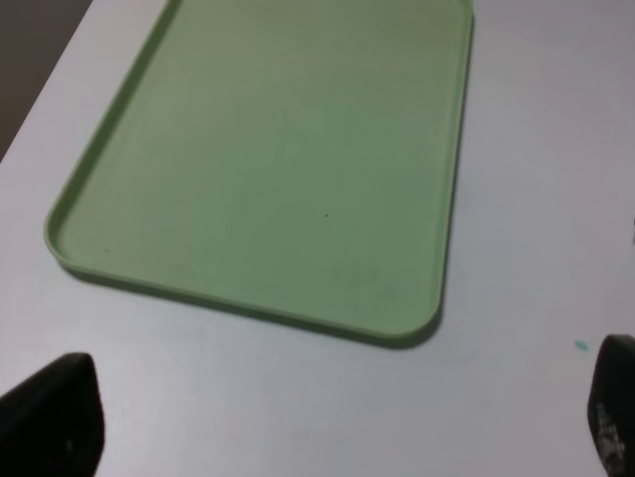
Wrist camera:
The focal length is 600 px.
From where the picture was taken, pixel (222, 117) is about 46.6 centimetres away.
The distance from the camera to pixel (412, 46) is 53.0 centimetres.
Measured from the camera, pixel (334, 168) is 44.8 centimetres away.
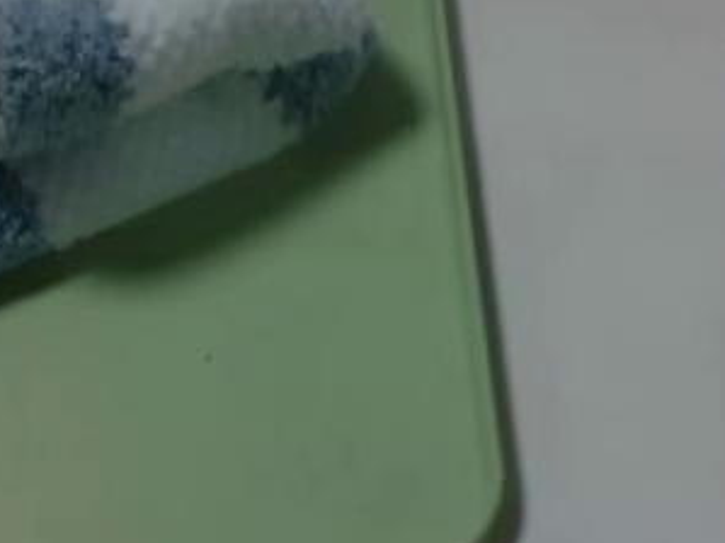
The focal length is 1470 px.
From where the picture was taken, pixel (394, 86) is about 49.9 centimetres away.
The distance from the camera to pixel (665, 13) is 51.4 centimetres.
Measured from the camera, pixel (83, 98) is 42.0 centimetres away.
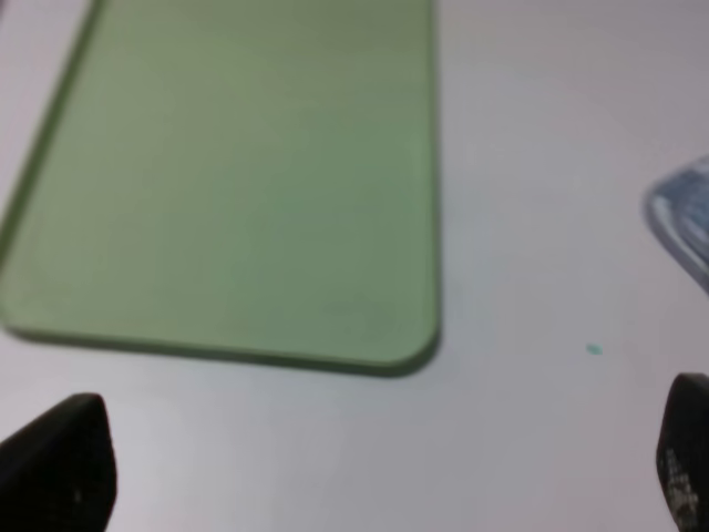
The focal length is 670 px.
From where the picture was taken, pixel (437, 375) is about 38.0 centimetres away.
The distance from the camera to pixel (641, 83) is 53.4 centimetres.
Measured from the camera, pixel (485, 208) is 45.0 centimetres away.
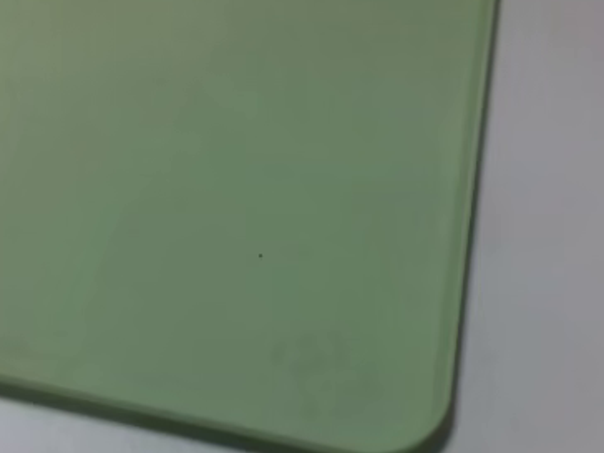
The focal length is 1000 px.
From where the picture was taken, pixel (191, 397) is about 38.0 centimetres away.
The distance from the camera to pixel (347, 4) is 52.4 centimetres.
Measured from the camera, pixel (578, 201) is 46.8 centimetres away.
